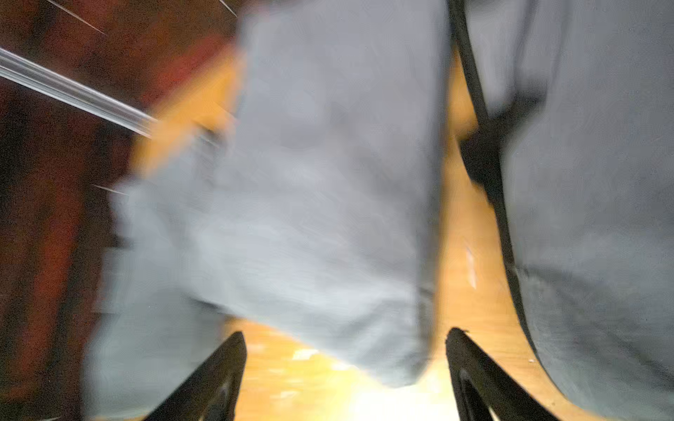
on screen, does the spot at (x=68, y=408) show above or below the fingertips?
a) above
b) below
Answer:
b
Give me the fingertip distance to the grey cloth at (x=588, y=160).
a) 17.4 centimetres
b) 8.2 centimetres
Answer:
a
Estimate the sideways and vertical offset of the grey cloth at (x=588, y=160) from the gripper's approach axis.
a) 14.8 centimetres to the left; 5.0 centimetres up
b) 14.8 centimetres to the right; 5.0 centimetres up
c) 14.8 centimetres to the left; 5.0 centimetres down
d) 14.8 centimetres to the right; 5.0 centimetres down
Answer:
b
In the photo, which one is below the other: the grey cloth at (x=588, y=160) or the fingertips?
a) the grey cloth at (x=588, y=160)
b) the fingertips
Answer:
b
